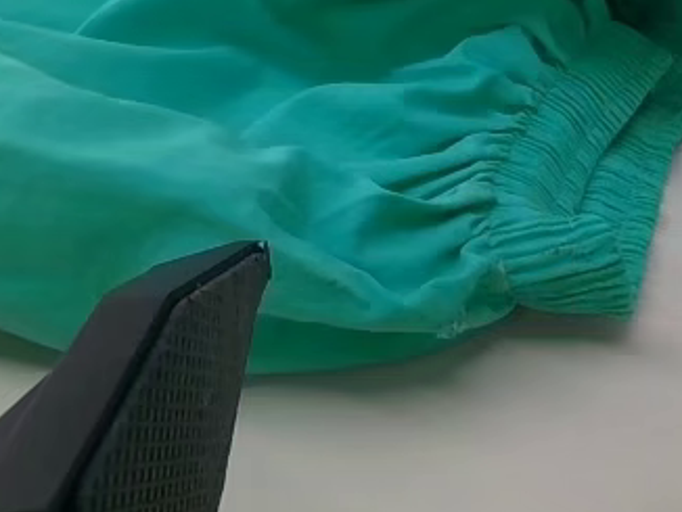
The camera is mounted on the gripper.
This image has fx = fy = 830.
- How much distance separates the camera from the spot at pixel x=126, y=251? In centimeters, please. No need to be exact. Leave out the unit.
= 16
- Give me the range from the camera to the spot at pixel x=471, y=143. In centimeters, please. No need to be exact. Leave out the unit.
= 21
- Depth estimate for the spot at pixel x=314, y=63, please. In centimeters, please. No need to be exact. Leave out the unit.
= 26
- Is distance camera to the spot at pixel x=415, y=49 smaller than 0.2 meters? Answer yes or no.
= no
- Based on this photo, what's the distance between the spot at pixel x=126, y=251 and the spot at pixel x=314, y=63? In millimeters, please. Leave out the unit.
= 120
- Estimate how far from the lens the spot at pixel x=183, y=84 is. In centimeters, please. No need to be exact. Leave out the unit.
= 24
